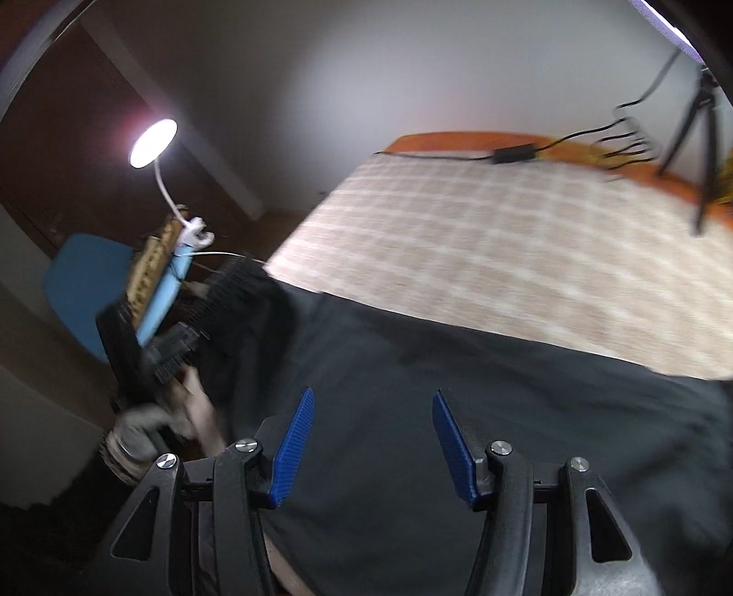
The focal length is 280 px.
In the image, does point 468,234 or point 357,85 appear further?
point 357,85

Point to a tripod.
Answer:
(711, 145)

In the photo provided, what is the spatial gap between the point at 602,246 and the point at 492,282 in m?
0.125

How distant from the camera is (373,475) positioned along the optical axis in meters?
0.186

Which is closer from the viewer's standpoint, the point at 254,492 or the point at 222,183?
the point at 254,492

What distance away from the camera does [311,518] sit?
18.1 centimetres

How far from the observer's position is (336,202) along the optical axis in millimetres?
438

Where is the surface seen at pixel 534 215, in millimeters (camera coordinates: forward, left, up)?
(251, -173, 105)

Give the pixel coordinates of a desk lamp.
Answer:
[154,142]

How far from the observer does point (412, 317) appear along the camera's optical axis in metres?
0.249

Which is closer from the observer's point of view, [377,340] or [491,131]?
[377,340]

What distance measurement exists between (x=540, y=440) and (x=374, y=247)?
265mm

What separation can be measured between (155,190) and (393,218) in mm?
1408

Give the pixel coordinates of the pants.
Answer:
[480,412]

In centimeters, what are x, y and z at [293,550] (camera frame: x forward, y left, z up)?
(16.5, 6.4, -19.3)

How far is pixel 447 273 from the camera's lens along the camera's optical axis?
0.860 ft

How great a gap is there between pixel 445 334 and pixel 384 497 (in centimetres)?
13.6

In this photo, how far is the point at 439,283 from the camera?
260mm

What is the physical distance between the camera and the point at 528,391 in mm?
173

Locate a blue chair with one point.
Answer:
(77, 284)

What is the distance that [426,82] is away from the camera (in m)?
0.352
